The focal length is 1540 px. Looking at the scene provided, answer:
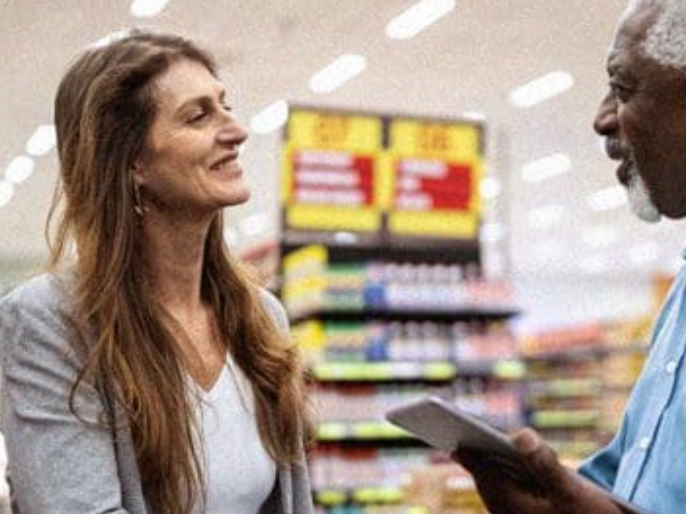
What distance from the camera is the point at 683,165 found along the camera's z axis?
5.36 ft

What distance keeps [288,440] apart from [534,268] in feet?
89.0

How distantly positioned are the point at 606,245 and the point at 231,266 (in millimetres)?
23566

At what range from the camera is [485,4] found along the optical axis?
423 inches

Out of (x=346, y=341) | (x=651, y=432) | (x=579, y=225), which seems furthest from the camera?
(x=579, y=225)

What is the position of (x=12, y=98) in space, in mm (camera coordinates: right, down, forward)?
(-2903, -1397, 13891)

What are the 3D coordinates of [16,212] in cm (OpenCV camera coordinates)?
(-434, -60, 2103)

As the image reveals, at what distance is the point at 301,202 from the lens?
8.94 m

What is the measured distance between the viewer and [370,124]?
916cm

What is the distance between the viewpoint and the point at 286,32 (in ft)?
37.8

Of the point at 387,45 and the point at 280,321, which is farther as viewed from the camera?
the point at 387,45

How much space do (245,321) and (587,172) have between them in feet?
53.5

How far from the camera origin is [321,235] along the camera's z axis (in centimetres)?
898

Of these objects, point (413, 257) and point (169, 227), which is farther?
point (413, 257)

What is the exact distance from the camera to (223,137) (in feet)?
7.09

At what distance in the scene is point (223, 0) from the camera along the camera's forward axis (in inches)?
419

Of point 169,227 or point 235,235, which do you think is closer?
point 169,227

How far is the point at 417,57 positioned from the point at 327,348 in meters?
4.33

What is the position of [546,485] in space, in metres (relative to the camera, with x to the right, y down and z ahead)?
(0.20, 0.22, 1.49)

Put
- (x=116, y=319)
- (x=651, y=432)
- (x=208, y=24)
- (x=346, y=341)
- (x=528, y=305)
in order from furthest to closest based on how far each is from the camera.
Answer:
(x=528, y=305) > (x=208, y=24) > (x=346, y=341) > (x=116, y=319) > (x=651, y=432)

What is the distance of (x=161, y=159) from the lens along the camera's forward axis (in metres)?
2.14

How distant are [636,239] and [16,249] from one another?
10010 mm

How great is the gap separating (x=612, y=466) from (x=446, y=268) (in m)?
6.89
